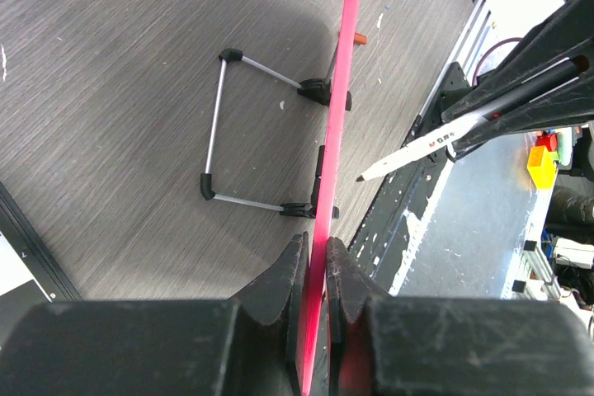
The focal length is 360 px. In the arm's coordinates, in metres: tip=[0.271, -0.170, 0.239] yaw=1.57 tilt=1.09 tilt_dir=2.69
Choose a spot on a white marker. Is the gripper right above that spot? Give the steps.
White marker: at (429, 143)
Where the gripper would land: (159, 230)
Error right in the image ≈ 0.070 m
Error up in the image ≈ 0.050 m
Image right, in the arm's axes = (cos(yaw), sin(yaw)) = (cos(1.57), sin(1.57)) = (0.001, 1.000)
Image up, in the arm's axes = (-sin(yaw), cos(yaw)) = (-1.000, 0.001)
Move = error right × image right + error up × image up = 0.070 × (0.001, 1.000) + 0.050 × (-1.000, 0.001) = (-0.050, 0.070) m
Goal = tip + move = (0.271, -0.170) + (-0.050, 0.070) = (0.221, -0.100) m
Distance to move = √((-0.050)² + 0.070²) = 0.086 m
Lined up (within 0.02 m)? 0.086 ≥ 0.02, so no
